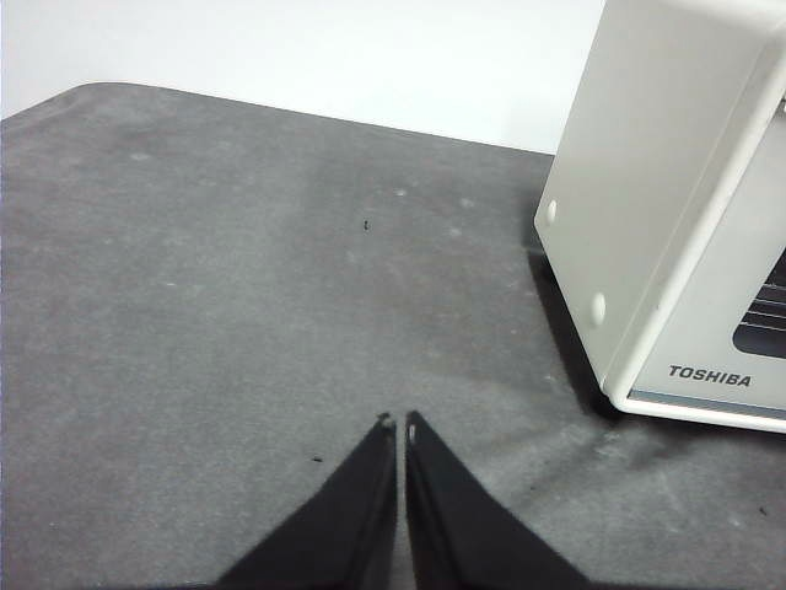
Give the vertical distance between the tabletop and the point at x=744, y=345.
2.8 inches.
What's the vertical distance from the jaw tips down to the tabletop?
4.5 inches.
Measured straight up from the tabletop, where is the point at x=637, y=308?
3.1 inches.
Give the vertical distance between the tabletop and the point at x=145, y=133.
0.0 inches.
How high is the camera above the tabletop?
8.1 inches.
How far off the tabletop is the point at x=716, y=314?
3.4 inches.
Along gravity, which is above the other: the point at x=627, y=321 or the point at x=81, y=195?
The point at x=627, y=321.
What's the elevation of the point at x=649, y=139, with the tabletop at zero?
5.5 inches.
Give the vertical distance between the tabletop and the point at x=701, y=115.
6.4 inches.
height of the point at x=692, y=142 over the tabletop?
5.9 inches.
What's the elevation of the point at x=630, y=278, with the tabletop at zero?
3.3 inches.
